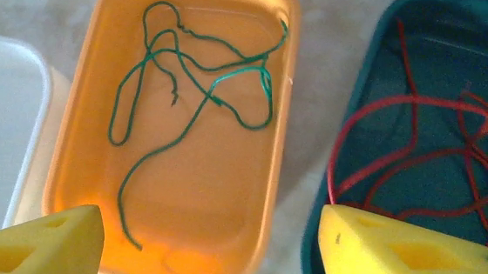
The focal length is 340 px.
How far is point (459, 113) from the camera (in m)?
0.267
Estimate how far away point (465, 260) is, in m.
0.063
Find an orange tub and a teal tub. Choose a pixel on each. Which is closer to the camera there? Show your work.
Orange tub: pixel (288, 98), depth: about 23.3 cm
Teal tub: pixel (444, 55), depth: about 27.9 cm
Comparison: 23.3 < 27.9
Closer to the camera: orange tub
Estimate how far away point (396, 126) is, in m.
0.274
